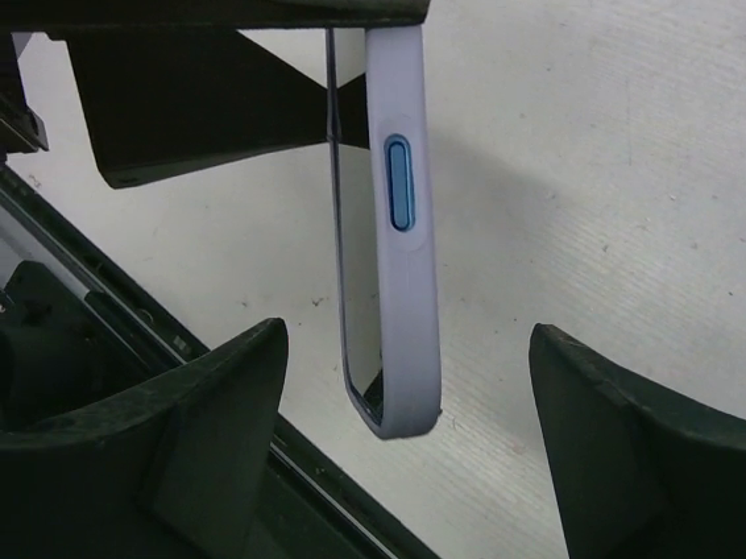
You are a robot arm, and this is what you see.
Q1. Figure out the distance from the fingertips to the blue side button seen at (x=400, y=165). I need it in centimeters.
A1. 6.2

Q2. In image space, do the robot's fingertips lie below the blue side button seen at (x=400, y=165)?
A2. yes

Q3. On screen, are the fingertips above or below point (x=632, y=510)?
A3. above

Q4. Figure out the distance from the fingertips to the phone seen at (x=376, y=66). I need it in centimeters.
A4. 7.6

